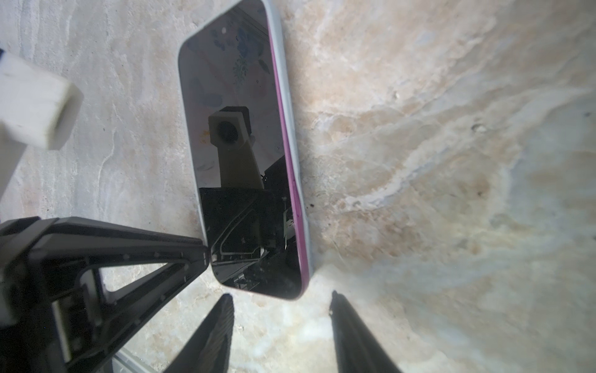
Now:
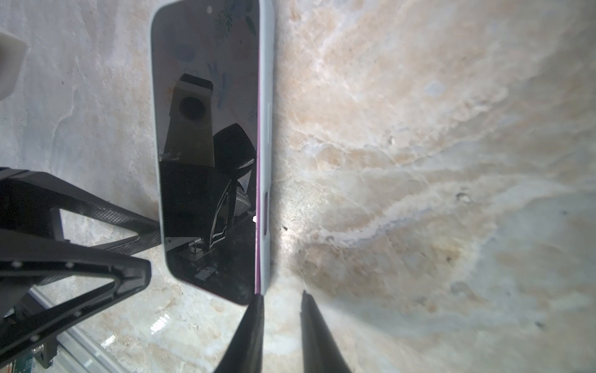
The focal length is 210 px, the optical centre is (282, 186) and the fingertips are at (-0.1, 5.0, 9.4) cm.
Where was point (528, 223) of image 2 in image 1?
[553, 135]
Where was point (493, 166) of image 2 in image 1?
[501, 90]
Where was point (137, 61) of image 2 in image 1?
[162, 92]
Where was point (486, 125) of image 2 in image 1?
[483, 55]
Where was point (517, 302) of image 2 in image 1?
[566, 220]
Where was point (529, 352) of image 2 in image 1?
[593, 271]
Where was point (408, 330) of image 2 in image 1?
[457, 279]
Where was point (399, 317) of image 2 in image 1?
[443, 268]
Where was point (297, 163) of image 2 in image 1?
[312, 141]
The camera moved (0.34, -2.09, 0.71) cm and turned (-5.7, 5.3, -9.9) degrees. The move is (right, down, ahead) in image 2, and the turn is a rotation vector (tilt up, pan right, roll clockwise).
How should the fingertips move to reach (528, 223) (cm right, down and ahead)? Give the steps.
Same point in image 1: (553, 135)
Lens distortion: small, but non-square pixels can throw off triangulation
Estimated depth ≈ 7.5 cm
Right of the camera = (x − centre x) × depth ÷ focal length = (528 − 282) × 7.5 ÷ 210 = 8.8 cm
Down from the camera = (y − centre y) × depth ÷ focal length = (223 − 186) × 7.5 ÷ 210 = 1.3 cm
Offset = (right, down, depth) − fingertips = (8.8, 1.3, 7.5) − (-0.1, 5.0, 9.4) = (8.9, -3.7, -1.9) cm
Would the fingertips close on that exact spot? no
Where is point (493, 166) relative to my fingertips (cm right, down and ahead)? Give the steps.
Same point in image 1: (501, 90)
Lens distortion: small, but non-square pixels can throw off triangulation
Estimated depth ≈ 7.6 cm
Right of the camera = (x − centre x) × depth ÷ focal length = (493 − 282) × 7.6 ÷ 210 = 7.6 cm
Down from the camera = (y − centre y) × depth ÷ focal length = (166 − 186) × 7.6 ÷ 210 = -0.7 cm
Offset = (right, down, depth) − fingertips = (7.6, -0.7, 7.6) − (-0.1, 5.0, 9.4) = (7.7, -5.7, -1.8) cm
Would the fingertips close on that exact spot? no
